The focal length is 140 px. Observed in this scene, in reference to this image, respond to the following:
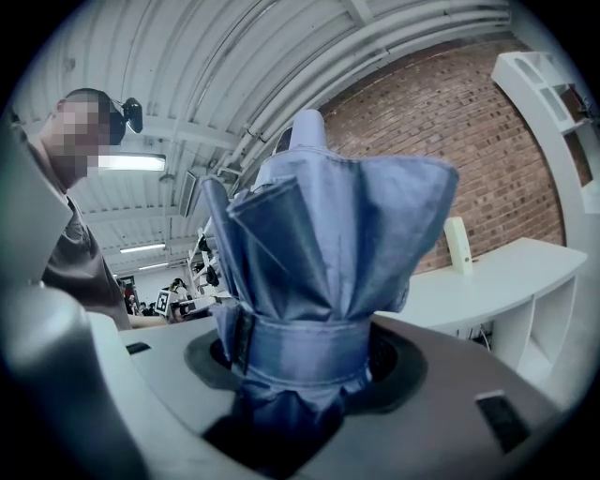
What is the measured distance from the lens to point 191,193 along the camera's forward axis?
185.6cm

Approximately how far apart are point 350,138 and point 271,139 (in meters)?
0.860

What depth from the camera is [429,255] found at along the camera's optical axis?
2.646ft

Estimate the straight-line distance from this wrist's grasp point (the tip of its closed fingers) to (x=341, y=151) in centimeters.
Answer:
137.4

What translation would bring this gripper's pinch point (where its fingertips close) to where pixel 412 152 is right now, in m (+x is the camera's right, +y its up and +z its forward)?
(0.814, 0.704, 0.671)

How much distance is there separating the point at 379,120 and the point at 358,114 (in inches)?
7.99

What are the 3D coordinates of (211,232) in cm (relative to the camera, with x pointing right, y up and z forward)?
(-116.3, 11.9, 163.2)

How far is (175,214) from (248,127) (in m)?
2.483

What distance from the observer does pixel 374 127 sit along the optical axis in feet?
2.976

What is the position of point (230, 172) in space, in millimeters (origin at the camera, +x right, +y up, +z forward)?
(-994, 957, 1719)

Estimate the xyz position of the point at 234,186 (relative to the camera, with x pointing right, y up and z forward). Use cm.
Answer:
(-106.2, 87.1, 202.8)

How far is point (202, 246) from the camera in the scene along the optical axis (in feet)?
5.258

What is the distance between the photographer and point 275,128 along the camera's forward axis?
4.117 feet

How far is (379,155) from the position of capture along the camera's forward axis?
936 mm

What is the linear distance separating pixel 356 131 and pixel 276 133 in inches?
33.20

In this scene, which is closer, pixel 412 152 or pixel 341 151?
pixel 412 152

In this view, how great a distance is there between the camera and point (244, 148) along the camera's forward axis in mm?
1378

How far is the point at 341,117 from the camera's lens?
1.053 meters

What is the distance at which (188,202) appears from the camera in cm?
200.2

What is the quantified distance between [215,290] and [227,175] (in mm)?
1636

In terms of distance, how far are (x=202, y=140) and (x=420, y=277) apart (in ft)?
8.030
